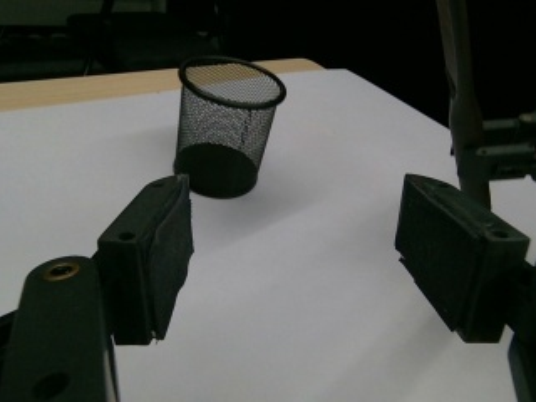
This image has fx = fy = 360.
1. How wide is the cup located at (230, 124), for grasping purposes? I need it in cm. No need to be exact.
8 cm
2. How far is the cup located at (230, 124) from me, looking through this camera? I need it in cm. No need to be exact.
29 cm
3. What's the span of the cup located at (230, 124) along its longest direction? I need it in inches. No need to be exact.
5 in
